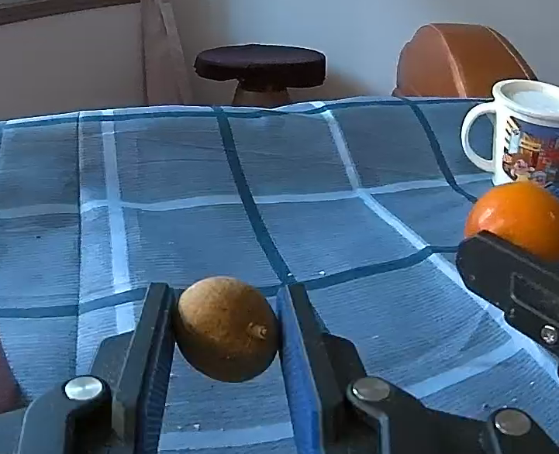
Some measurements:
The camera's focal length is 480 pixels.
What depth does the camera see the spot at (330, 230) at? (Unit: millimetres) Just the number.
357
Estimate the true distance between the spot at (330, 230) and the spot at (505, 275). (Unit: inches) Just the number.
9.5
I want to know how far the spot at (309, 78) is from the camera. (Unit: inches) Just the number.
82.6
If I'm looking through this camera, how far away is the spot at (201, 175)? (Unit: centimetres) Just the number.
38.5
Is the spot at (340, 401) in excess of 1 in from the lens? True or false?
True
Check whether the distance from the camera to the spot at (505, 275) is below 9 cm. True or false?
False
